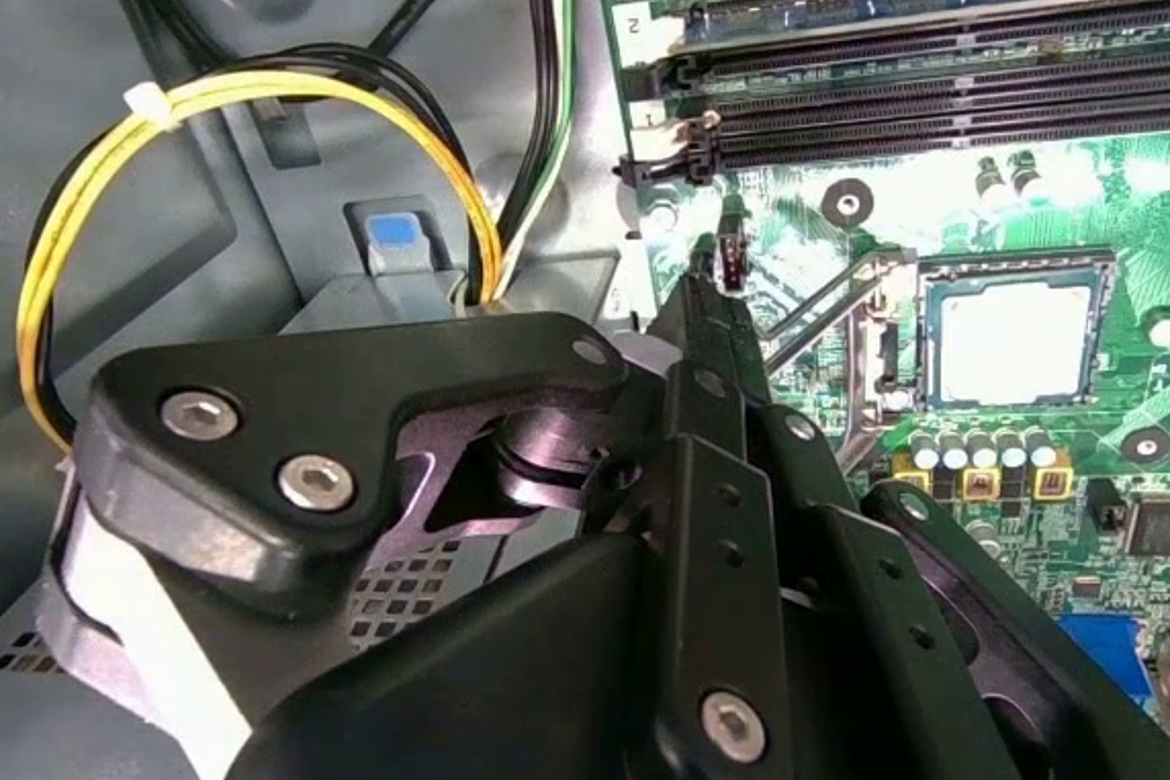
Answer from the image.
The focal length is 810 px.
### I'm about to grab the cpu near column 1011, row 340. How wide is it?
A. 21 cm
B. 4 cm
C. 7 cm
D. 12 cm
B.

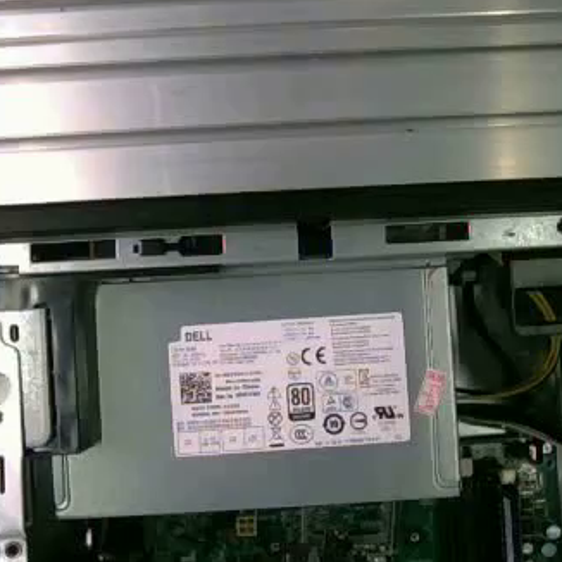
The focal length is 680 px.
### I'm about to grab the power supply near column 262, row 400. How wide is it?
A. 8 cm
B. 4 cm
A.

